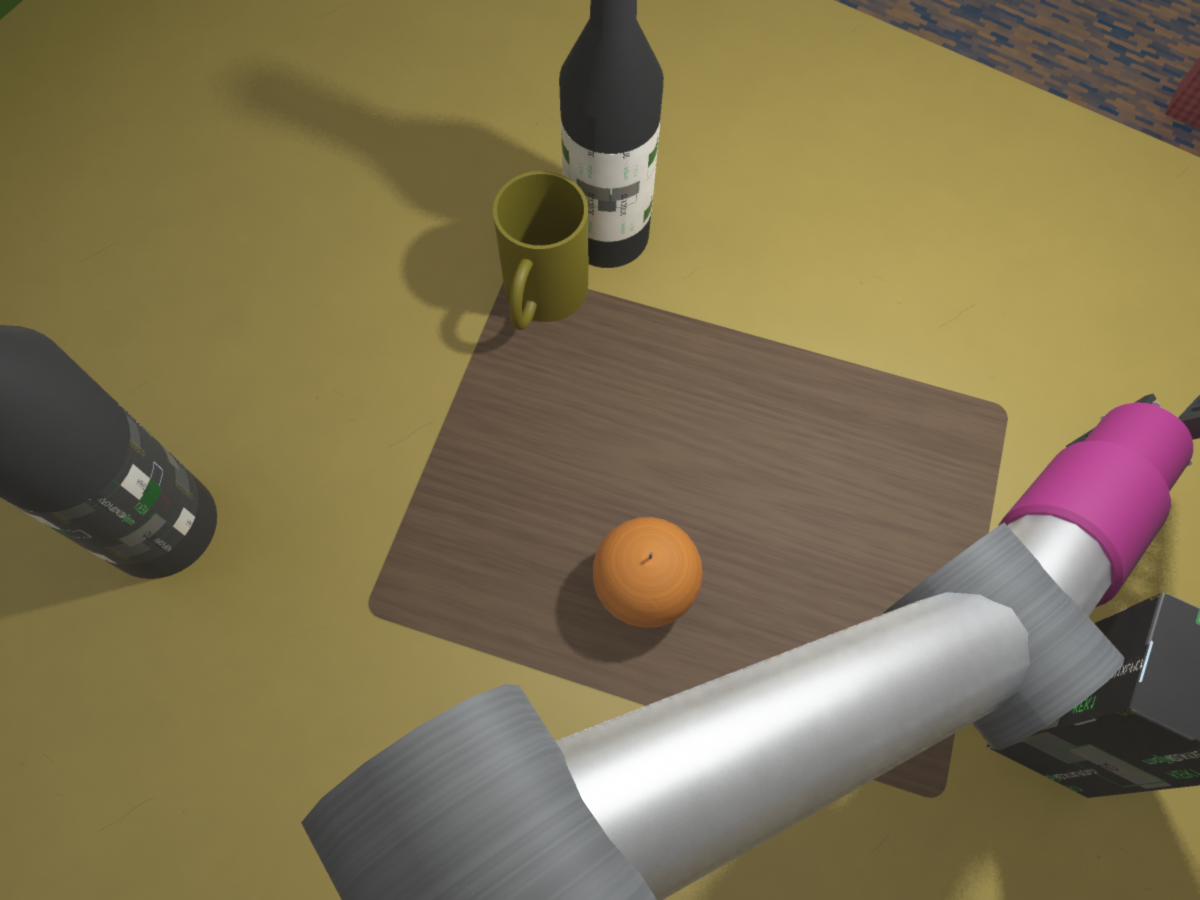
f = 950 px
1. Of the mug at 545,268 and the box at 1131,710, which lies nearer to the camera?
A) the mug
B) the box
B
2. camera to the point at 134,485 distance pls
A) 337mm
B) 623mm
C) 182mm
B
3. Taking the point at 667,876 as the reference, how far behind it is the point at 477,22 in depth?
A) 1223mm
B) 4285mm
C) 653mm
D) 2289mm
C
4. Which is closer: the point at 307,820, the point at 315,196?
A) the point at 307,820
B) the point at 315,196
A
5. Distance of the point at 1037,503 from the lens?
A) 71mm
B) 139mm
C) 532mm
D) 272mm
C
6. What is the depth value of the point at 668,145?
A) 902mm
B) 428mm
A
